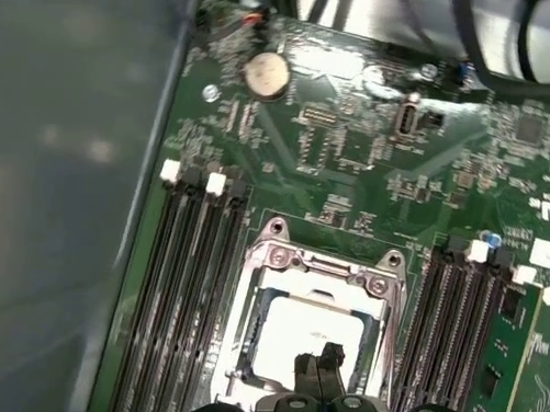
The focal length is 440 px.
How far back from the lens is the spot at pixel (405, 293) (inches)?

roughly 7.8 in

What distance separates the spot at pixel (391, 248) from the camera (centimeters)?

roughly 20.1 cm

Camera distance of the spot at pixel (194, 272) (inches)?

roughly 8.0 in

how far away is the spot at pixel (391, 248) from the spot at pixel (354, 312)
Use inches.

roughly 1.4 in

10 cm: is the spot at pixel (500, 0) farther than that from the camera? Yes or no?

yes

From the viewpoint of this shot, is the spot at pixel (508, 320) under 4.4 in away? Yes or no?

no

